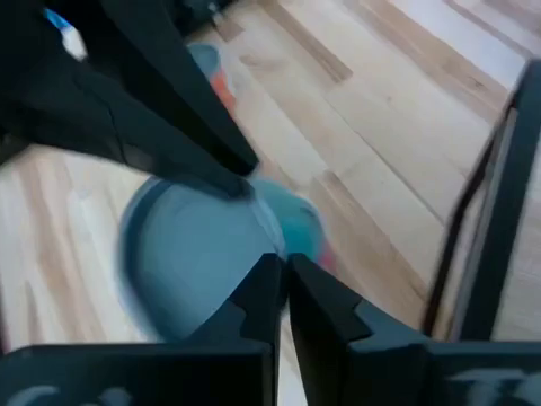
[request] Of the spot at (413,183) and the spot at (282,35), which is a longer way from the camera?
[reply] The spot at (282,35)
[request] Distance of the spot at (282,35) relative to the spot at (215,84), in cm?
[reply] 12.4 cm
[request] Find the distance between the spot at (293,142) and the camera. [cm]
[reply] 39.1 cm
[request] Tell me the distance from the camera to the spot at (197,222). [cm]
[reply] 12.3 cm
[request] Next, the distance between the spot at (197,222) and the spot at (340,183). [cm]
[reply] 25.6 cm
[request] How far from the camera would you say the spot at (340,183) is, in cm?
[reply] 36.1 cm
